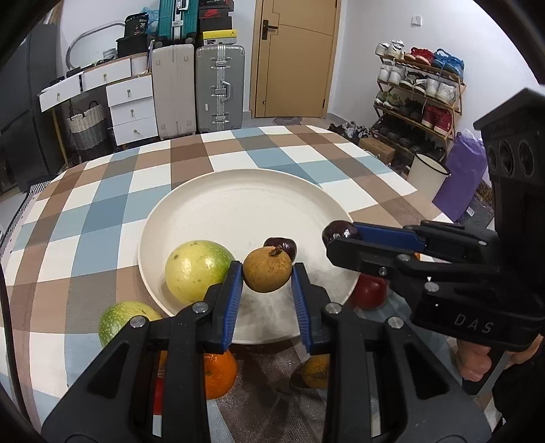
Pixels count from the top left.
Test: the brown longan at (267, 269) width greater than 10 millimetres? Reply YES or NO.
YES.

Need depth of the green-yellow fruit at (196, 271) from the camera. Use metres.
0.119 metres.

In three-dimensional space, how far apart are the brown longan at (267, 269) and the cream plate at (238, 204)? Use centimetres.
13.3 centimetres.

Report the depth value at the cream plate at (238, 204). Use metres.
0.233 metres.

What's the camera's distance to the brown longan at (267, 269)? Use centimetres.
11.0 centimetres.

